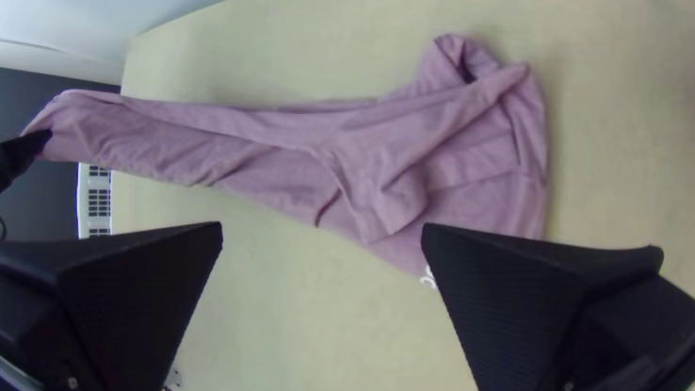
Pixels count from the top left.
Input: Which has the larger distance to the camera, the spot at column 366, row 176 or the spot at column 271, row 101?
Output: spot at column 271, row 101
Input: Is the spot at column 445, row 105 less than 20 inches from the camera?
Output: Yes.
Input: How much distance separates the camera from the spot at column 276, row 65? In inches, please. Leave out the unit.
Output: 13.0
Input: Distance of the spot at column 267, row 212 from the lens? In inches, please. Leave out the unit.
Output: 13.6
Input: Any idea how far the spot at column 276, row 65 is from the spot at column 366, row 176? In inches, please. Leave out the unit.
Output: 6.7
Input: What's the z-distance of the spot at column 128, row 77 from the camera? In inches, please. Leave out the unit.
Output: 21.9
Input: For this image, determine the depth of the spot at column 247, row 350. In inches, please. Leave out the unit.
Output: 15.1
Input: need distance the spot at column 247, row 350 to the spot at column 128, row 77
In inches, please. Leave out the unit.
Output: 23.7
